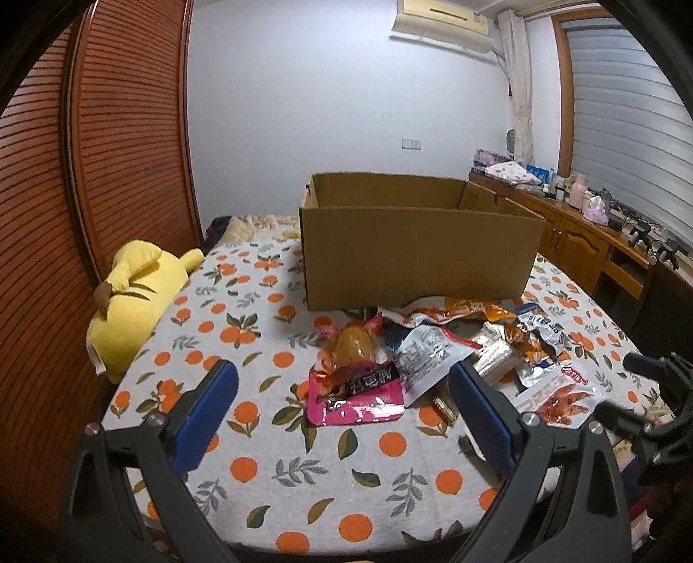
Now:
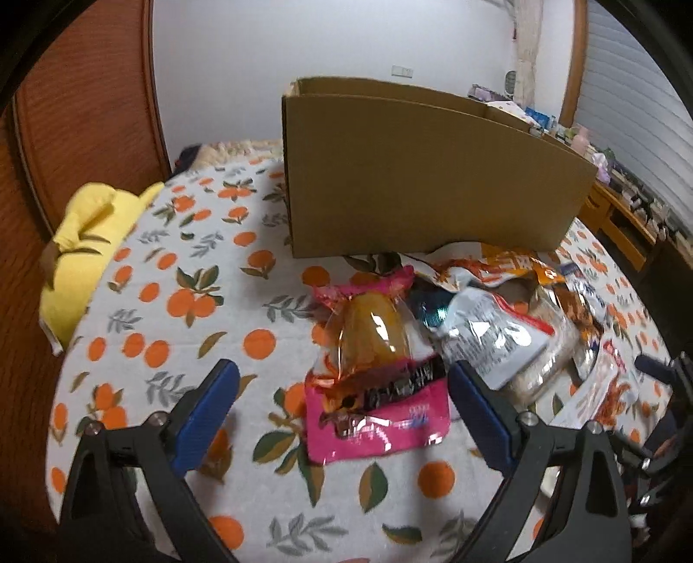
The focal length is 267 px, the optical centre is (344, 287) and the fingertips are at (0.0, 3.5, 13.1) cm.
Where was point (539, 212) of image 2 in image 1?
[498, 270]
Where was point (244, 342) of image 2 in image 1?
[274, 358]
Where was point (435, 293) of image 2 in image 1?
[401, 331]
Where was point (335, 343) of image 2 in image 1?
[330, 356]
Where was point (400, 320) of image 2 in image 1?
[372, 345]
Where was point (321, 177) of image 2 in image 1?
[325, 259]
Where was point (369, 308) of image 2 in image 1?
[349, 334]
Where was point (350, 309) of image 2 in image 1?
[339, 336]
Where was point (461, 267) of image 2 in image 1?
[421, 313]
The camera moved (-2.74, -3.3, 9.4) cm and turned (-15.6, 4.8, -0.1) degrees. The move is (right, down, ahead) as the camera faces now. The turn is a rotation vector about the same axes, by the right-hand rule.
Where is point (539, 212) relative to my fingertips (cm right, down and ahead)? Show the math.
Match in image 1: (498, 270)
Lens distortion: too large to triangulate
Depth by eye ~ 19.8 cm
Right of the camera ~ 18.8 cm
Down from the camera ~ -7.2 cm
From the fingertips = (right, down, depth) - fingertips = (18.8, -7.2, 19.8) - (0.0, 3.5, 13.1) = (18.8, -10.7, 6.7) cm
Would the fingertips close on that exact spot? no
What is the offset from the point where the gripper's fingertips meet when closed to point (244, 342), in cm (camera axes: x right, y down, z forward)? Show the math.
Match in image 1: (274, 358)
Lens distortion: small
Without the rotation = (274, 358) rotated by (15.6, -4.8, 0.1) degrees = (252, 284)
Disparity in y = 284 - 342 = -58 px
Pixels from centre = 284 - 287 = -3 px
Depth = (focal length * move down - pixels from centre * move ahead) / disparity = (267 * (-3.3) - (-3) * 9.4) / (-58) = (-881.1 - (-28.2)) / (-58) = -852.9 / (-58) = 14.7 cm
Right of the camera ~ -5.8 cm
Down from the camera ~ 3.2 cm
From the fingertips = (right, down, depth) - fingertips = (-5.8, 3.2, 14.7) - (0.0, 3.5, 13.1) = (-5.8, -0.3, 1.6) cm
Would the fingertips close on that exact spot? no
